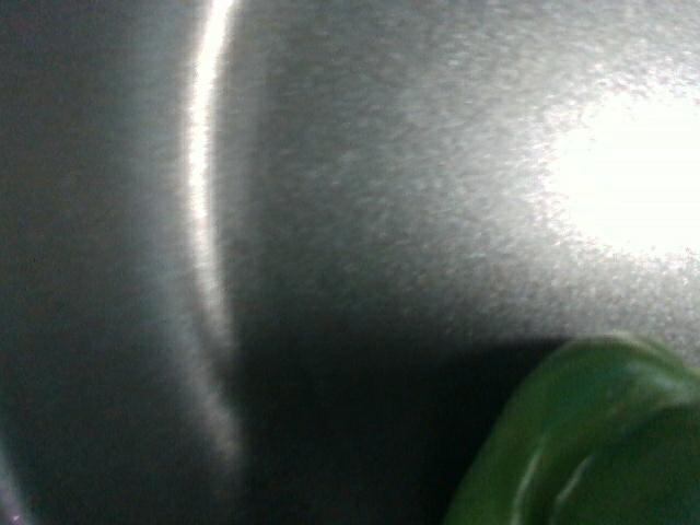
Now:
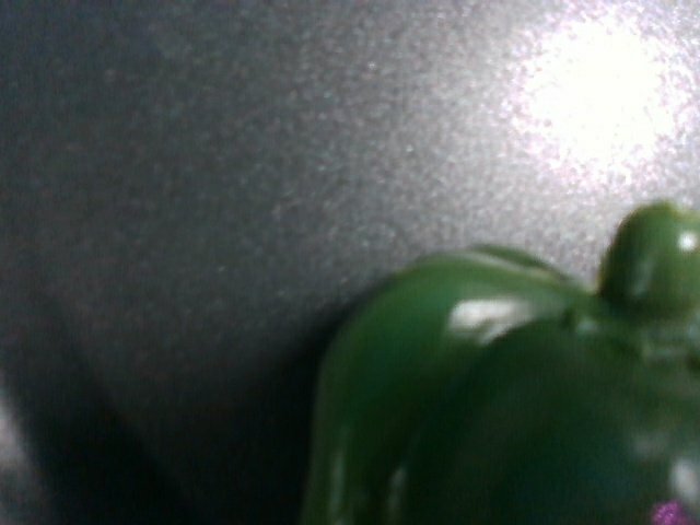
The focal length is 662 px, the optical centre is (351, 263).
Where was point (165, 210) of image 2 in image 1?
[385, 234]
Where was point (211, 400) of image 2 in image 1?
[379, 382]
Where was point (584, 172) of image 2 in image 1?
out of view
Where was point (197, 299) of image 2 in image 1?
[390, 305]
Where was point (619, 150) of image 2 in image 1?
out of view
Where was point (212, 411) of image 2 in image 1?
[378, 390]
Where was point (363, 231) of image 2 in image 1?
[526, 290]
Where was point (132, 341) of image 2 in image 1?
[334, 323]
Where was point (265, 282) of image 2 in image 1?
[443, 307]
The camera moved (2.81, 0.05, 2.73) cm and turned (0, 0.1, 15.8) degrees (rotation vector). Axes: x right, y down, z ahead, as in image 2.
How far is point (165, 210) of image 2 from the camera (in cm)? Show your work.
Match in image 1: (385, 234)
Lens distortion: small
Corrected for the turn = (385, 234) rotated by (0, -0.1, -15.8) degrees = (375, 226)
Disparity in x = 375 - 165 = 210 px
Pixels from centre = 375 - 351 = 24 px
Depth = (focal length * move right - pixels from centre * move ahead) / disparity = (662 * 2.81 - 24 * 2.73) / 210 = (1860.22 - 65.52) / 210 = 1794.7 / 210 = 8.5 cm
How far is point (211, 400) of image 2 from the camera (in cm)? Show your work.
Match in image 1: (379, 382)
Lens distortion: small
Corrected for the turn = (379, 382) rotated by (0, -0.1, -15.8) degrees = (409, 370)
Disparity in x = 409 - 211 = 198 px
Pixels from centre = 409 - 351 = 58 px
Depth = (focal length * move right - pixels from centre * move ahead) / disparity = (662 * 2.81 - 58 * 2.73) / 198 = (1860.22 - 158.34) / 198 = 1701.88 / 198 = 8.6 cm
